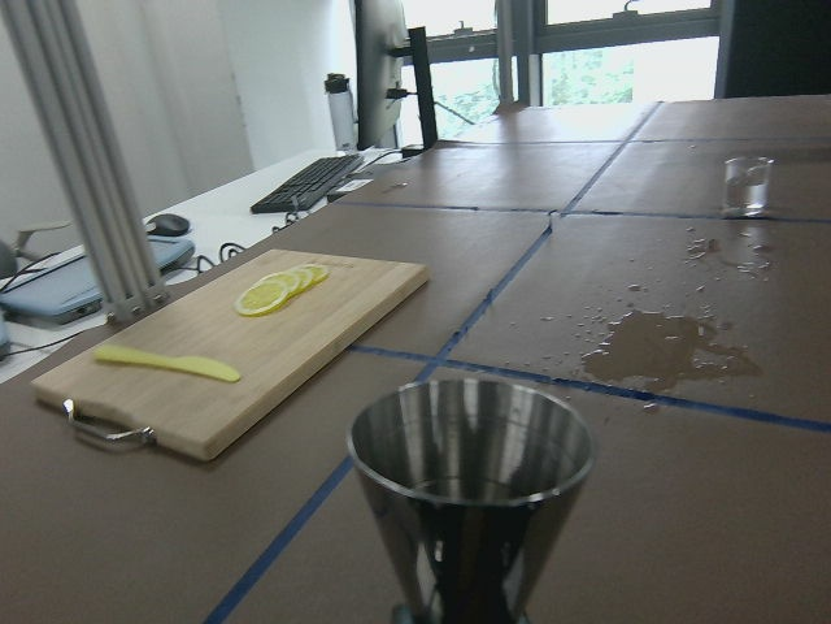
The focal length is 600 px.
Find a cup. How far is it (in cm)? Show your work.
Position in the image: (471, 510)
Edges: (369, 501), (573, 501)
Apparent span = 573 - 369 = 204 px
Actual span ≈ 6.0 cm
Distance = focal length · actual span / apparent span = 600 · 6.0 / 204 = 17.6 cm
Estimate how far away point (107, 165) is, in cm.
63.0
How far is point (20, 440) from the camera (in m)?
0.50
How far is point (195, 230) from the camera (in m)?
1.33
